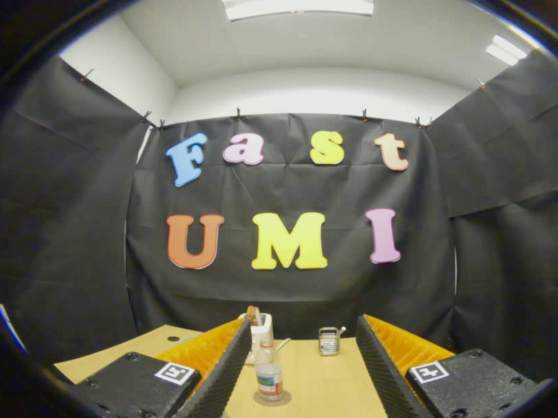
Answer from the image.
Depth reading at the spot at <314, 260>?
981 mm.
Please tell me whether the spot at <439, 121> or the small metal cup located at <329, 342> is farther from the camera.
Farther: the spot at <439, 121>
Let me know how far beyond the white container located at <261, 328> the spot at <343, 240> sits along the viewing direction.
About 394 mm.
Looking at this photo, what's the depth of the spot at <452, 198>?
About 943 mm.
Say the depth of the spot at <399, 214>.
Maybe 1006 mm.
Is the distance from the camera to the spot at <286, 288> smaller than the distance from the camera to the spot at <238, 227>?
Yes.
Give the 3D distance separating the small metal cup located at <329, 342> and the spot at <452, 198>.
Estimated: 1033 mm.
